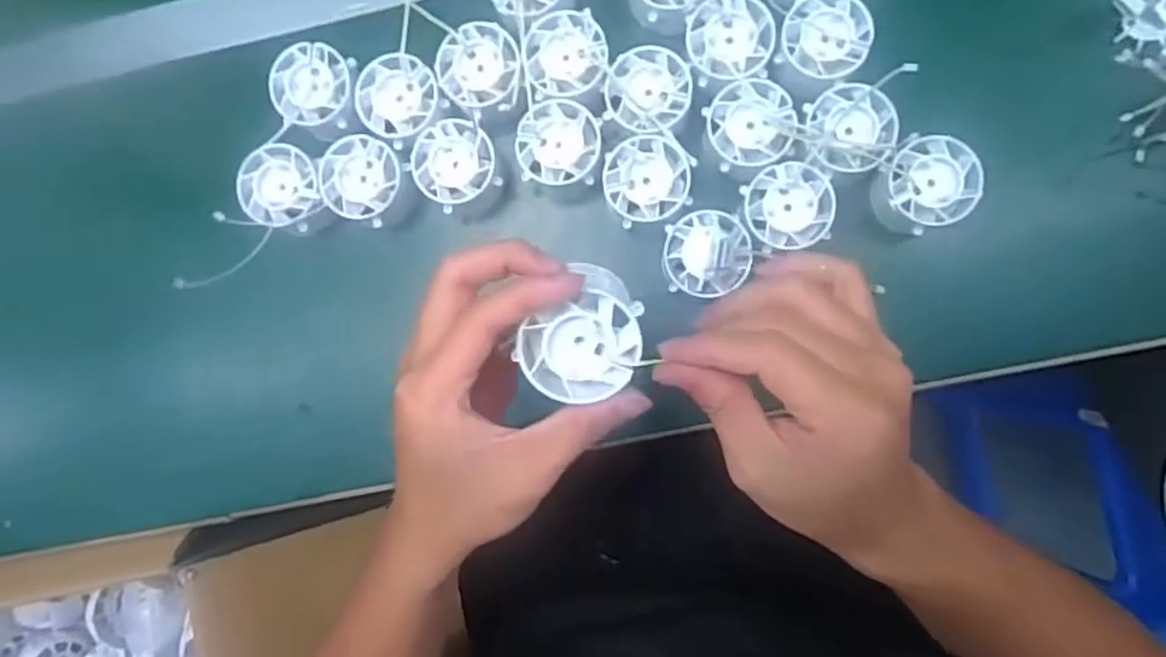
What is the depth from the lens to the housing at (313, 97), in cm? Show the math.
Edges: (318, 41), (318, 139)
Real size across the view ≈ 5.9 cm
Size in the image = 139 − 41 = 98 px
Focal length ≈ 730 px
Distance = focal length × real size ÷ size in the image = 730 × 5.9 ÷ 98 = 43.9 cm
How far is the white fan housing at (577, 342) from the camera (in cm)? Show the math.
Edges: (577, 262), (577, 405)
Real size across the view ≈ 5.8 cm
Size in the image = 405 − 262 = 143 px
Distance = focal length × real size ÷ size in the image = 730 × 5.8 ÷ 143 = 29.6 cm
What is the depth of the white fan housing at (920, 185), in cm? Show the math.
Edges: (870, 185), (984, 185)
Real size across the view ≈ 6.5 cm
Size in the image = 984 − 870 = 114 px
Distance = focal length × real size ÷ size in the image = 730 × 6.5 ÷ 114 = 41.6 cm
